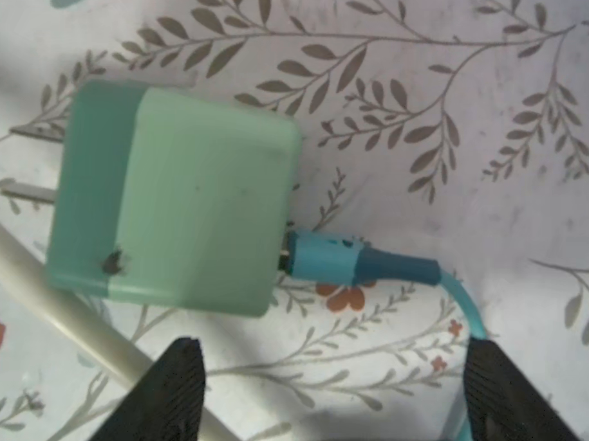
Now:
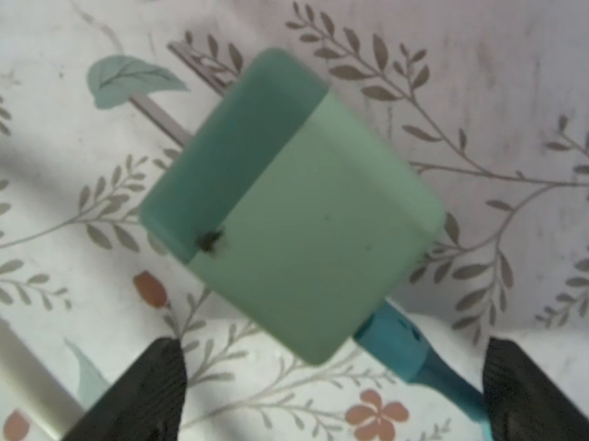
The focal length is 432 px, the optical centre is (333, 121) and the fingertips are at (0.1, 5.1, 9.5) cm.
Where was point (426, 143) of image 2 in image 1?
[369, 16]
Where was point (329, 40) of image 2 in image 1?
out of view
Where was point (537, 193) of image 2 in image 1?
[473, 54]
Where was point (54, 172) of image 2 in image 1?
[14, 74]
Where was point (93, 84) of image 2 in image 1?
out of view
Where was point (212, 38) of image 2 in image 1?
out of view
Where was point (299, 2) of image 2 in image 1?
out of view
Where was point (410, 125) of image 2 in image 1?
[353, 1]
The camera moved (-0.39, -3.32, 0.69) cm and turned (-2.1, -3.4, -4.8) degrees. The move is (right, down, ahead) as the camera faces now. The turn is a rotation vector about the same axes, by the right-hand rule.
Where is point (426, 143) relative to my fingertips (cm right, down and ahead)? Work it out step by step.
In image 1: (369, 16)
Lens distortion: small
Without the rotation = (369, 16) rotated by (2.1, 3.4, 4.8) degrees = (405, 3)
Shift in y = 3 − 143 = -140 px
Pixels from centre = 3 − 121 = -118 px
Depth = (focal length × move down − pixels from centre × move ahead) ÷ shift = (432 × (-3.32) − (-118) × 0.69) ÷ (-140) = (-1434.24 − (-81.42)) ÷ (-140) = -1352.82 ÷ (-140) = 9.7 cm
Right of the camera = (x − centre x) × depth ÷ focal length = (426 − 333) × 9.7 ÷ 432 = 2.1 cm
Down from the camera = (y − centre y) × depth ÷ focal length = (143 − 121) × 9.7 ÷ 432 = 0.5 cm
Offset = (right, down, depth) − fingertips = (2.1, 0.5, 9.7) − (0.1, 5.1, 9.5) = (2.0, -4.6, 0.2) cm
Between the fingers? no
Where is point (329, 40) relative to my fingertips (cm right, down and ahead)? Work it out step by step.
In image 1: out of view, so can't triangulate
Estimated depth ≈ 10.2 cm
Right of the camera = (x − centre x) × depth ÷ focal length = (329 − 333) × 10.2 ÷ 432 = -0.1 cm
Down from the camera = (y − centre y) × depth ÷ focal length = (40 − 121) × 10.2 ÷ 432 = -1.9 cm
Offset = (right, down, depth) − fingertips = (-0.1, -1.9, 10.2) − (0.1, 5.1, 9.5) = (-0.2, -7.0, 0.7) cm
Between the fingers? no
